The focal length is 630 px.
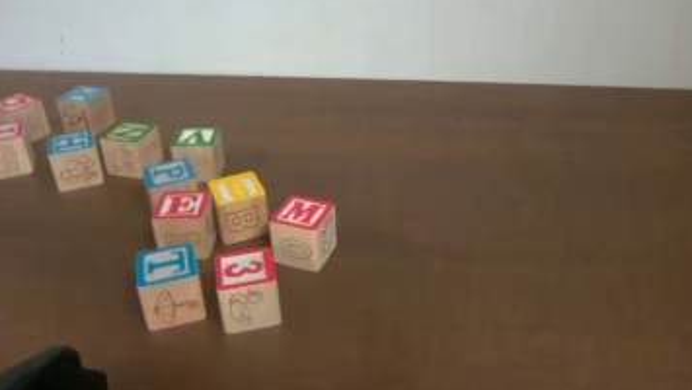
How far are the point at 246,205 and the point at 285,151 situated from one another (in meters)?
0.12

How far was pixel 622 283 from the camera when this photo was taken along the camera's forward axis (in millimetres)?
362

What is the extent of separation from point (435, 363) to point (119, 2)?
47.2cm

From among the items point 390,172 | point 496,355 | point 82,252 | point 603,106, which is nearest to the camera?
point 496,355

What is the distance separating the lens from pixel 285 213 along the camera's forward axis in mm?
380

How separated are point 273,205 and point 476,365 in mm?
188

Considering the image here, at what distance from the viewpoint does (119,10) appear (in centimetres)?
61.4

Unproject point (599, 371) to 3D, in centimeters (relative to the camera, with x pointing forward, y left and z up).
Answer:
(31.0, -12.6, -8.8)

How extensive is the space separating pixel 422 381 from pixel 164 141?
313mm

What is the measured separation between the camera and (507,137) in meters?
0.52

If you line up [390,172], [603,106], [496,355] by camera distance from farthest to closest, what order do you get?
[603,106], [390,172], [496,355]

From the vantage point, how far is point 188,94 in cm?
60.5

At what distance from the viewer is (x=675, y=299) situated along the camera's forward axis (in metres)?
0.35

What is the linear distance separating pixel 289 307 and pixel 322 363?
46 millimetres

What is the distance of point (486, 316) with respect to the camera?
344 millimetres

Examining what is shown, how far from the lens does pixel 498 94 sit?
59.0cm

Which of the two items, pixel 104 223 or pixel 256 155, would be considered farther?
pixel 256 155

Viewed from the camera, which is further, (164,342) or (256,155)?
(256,155)

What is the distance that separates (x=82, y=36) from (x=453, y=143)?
1.257ft

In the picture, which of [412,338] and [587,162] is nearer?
[412,338]

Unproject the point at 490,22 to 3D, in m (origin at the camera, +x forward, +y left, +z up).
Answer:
(0.579, -0.137, 0.163)

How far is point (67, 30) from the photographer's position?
24.86 inches

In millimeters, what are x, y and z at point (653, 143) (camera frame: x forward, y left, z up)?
(501, -255, 42)
